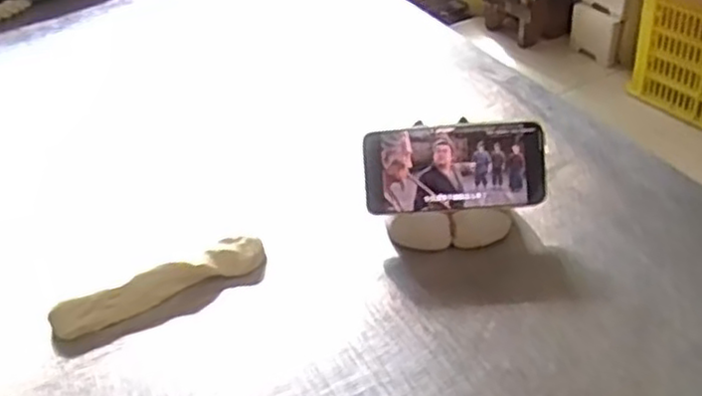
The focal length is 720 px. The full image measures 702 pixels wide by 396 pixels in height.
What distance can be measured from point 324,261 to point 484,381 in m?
0.18

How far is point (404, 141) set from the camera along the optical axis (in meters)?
0.62

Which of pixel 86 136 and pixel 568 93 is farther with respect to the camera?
pixel 568 93

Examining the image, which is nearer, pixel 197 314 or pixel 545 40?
pixel 197 314

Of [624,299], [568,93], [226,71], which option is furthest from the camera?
[568,93]

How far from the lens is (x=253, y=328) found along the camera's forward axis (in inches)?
22.20

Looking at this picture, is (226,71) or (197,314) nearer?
(197,314)

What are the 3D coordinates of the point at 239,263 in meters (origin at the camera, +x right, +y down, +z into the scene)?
(-0.095, 0.055, 0.611)

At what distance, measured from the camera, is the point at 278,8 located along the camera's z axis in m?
1.14

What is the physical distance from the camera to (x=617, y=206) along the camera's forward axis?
662 millimetres

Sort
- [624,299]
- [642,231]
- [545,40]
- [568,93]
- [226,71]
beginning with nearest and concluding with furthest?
[624,299] < [642,231] < [226,71] < [568,93] < [545,40]

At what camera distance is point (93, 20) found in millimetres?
1126

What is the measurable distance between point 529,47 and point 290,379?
209.7 centimetres

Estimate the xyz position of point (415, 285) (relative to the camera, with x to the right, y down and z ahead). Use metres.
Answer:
(0.052, 0.071, 0.590)

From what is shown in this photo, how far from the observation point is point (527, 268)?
0.60m

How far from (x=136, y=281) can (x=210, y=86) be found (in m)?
0.48

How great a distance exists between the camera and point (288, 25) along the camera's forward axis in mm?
1105

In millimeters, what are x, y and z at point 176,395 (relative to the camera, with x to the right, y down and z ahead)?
(-125, 141, 517)

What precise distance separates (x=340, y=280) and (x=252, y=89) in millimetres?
472

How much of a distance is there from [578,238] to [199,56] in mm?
657

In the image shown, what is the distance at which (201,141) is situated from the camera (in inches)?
36.06

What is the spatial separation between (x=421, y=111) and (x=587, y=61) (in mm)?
1614

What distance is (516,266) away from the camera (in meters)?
0.60
